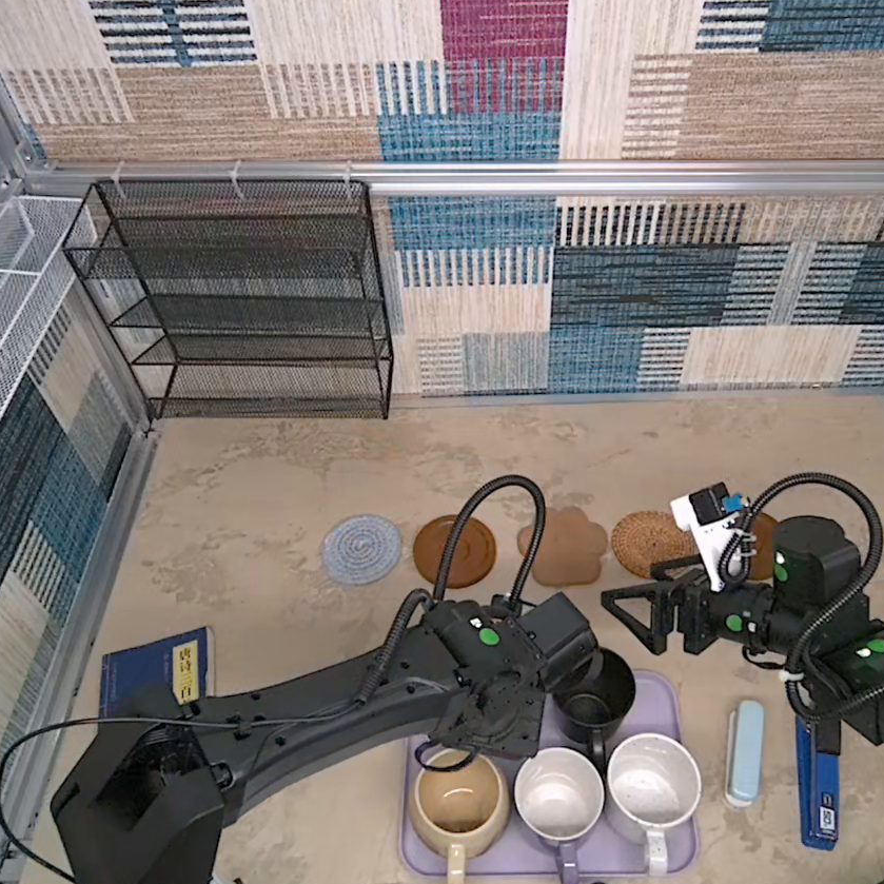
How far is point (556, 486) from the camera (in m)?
1.124
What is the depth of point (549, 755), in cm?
80.0
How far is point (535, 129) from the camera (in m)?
0.936
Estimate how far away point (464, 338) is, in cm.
118.3
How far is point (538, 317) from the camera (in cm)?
116.1
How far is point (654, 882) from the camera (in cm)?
80.1
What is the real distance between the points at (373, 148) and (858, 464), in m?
0.787
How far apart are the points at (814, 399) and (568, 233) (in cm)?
49.1
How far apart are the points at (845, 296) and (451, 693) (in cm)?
89.5
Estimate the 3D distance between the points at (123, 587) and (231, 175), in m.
0.541
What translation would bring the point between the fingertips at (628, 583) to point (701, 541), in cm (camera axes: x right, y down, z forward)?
5.3, -4.9, -7.9
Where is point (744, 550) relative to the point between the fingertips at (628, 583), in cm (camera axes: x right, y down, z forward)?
9.0, -4.1, -8.7
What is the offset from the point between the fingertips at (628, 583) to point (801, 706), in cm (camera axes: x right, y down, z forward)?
10.6, 7.3, -18.0
